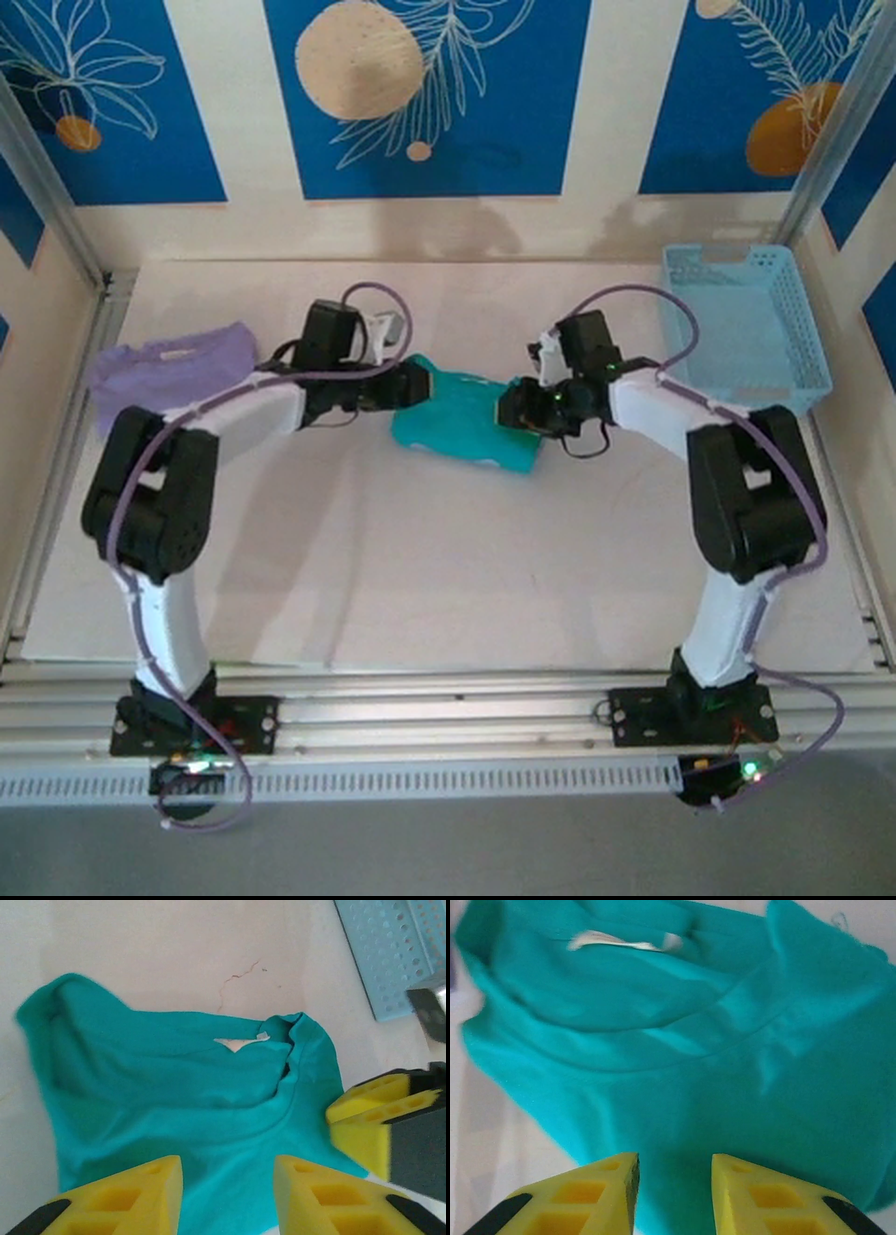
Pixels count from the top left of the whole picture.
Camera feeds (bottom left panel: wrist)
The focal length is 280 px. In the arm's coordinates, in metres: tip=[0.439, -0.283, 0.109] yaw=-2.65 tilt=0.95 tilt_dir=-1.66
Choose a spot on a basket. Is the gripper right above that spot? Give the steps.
Basket: pixel (390, 948)
Going straight down, the gripper lands at: (136, 1162)
Gap right in the image: about 0.298 m
Gap up in the image: about 0.259 m
Image right, in the arm's axes = (cos(yaw), sin(yaw)) = (cos(-2.65), sin(-2.65)) = (-0.882, -0.472)
Image up, in the arm's axes = (-sin(yaw), cos(yaw)) = (0.472, -0.882)
Move = gap right * image right + gap up * image up = 0.298 * (-0.882, -0.472) + 0.259 * (0.472, -0.882) = (-0.141, -0.369) m
New position = tip + move = (0.439, -0.283) + (-0.141, -0.369) = (0.298, -0.652) m
Distance to move = sqrt((-0.141)^2 + (-0.369)^2) = 0.395 m
Lined up (within 0.02 m)? 0.395 >= 0.02, so no
